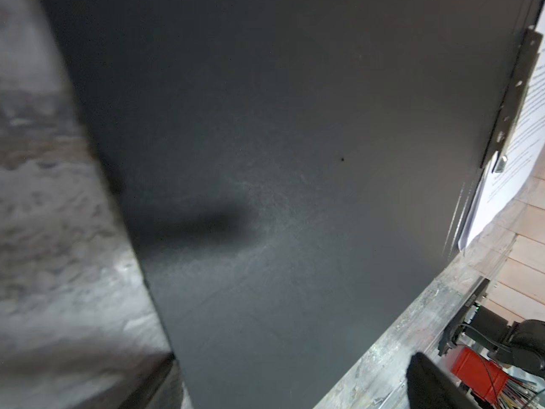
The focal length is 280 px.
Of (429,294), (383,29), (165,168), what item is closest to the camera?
(165,168)

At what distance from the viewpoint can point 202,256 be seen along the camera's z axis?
0.087m

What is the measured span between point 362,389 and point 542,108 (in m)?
0.360

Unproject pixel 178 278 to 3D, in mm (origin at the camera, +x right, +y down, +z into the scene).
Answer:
(-27, 20, 85)

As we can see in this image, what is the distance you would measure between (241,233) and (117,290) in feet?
0.118

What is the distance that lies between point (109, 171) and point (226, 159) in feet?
0.089

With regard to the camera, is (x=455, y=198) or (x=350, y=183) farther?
(x=455, y=198)

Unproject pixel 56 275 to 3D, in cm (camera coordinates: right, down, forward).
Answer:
(-4.6, 1.4, 6.5)

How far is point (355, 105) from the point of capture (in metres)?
0.100

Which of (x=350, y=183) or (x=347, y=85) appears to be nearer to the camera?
(x=347, y=85)

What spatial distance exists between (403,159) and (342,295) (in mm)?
74

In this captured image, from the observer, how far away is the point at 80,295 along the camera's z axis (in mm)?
70

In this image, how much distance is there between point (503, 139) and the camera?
9.01 inches

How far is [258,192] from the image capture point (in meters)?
0.090

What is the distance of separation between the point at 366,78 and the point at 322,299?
0.096 metres

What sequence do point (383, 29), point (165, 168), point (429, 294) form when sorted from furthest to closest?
point (429, 294), point (383, 29), point (165, 168)

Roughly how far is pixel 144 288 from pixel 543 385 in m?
1.048

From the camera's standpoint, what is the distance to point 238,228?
91mm

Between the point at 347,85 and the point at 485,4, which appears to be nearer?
the point at 347,85

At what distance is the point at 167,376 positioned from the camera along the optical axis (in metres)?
0.086

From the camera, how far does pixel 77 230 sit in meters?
0.064

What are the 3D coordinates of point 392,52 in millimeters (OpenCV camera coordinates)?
(44, -51, 101)

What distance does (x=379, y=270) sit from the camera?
0.171 meters
